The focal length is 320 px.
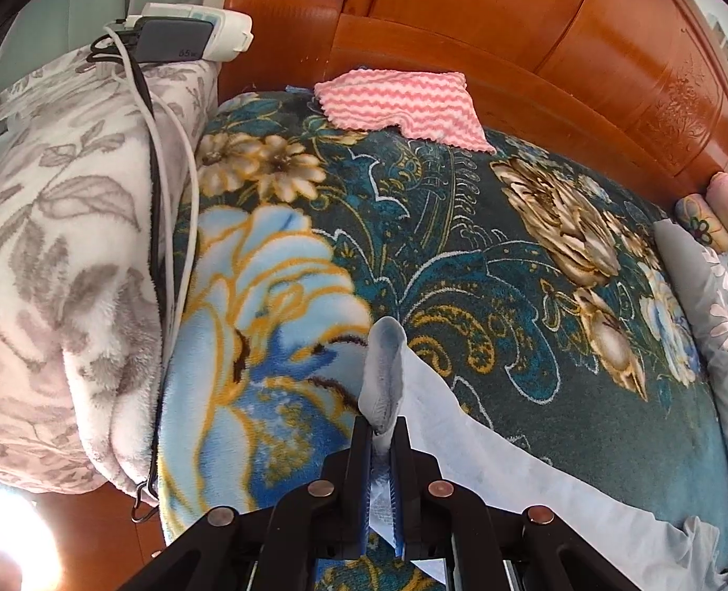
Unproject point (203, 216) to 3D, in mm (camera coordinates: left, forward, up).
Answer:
(98, 178, 51)

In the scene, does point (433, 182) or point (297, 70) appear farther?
point (297, 70)

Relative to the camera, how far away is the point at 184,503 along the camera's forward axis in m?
0.100

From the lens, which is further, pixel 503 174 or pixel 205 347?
pixel 503 174

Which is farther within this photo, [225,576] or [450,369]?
[450,369]

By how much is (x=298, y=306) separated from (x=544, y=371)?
0.164 metres

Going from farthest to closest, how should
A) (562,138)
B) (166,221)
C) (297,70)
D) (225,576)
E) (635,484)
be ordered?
(562,138), (297,70), (635,484), (166,221), (225,576)

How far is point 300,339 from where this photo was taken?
0.497 ft

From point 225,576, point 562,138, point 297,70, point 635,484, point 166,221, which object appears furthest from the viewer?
point 562,138

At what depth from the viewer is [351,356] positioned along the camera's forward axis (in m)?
0.153

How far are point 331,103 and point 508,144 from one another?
26.3cm

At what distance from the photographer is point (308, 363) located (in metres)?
0.146

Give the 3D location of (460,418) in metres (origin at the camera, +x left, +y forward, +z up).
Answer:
(-0.047, 0.145, -0.059)

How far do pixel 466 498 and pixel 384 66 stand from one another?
16.70 inches

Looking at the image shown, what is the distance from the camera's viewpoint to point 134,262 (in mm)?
92

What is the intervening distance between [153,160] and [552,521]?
18.7 centimetres

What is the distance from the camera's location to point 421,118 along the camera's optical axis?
1.005ft

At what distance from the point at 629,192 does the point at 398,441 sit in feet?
2.567

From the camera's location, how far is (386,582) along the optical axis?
0.320 feet

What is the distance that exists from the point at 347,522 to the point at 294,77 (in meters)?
0.410

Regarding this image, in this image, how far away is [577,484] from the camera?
14.5 cm

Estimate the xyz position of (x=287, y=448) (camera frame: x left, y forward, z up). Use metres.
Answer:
(0.033, 0.123, -0.064)

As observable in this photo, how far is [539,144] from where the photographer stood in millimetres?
458
